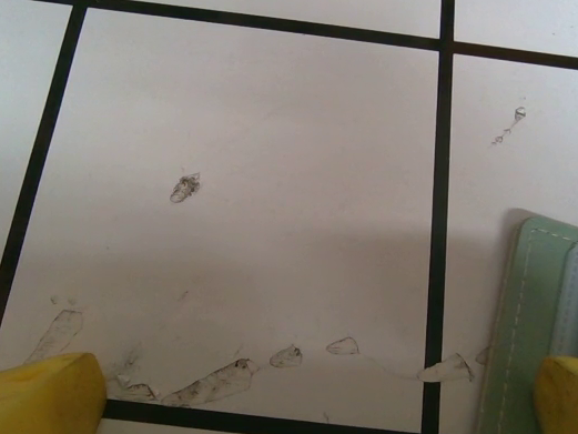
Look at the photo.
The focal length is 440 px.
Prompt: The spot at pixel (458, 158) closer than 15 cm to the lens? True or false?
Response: true

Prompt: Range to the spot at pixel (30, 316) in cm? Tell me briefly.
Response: 10.1 cm.

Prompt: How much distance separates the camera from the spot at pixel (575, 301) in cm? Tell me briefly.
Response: 10.1 cm.

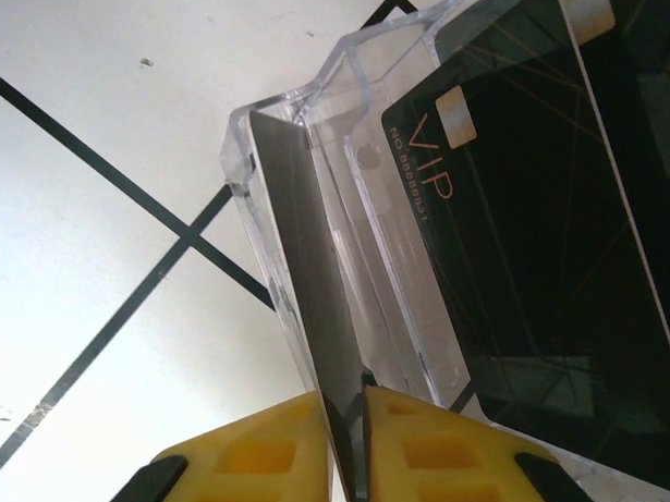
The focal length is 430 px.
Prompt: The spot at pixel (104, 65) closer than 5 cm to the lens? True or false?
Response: false

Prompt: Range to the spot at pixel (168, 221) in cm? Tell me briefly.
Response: 12.6 cm.

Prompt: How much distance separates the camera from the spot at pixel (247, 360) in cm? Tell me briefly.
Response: 12.9 cm.

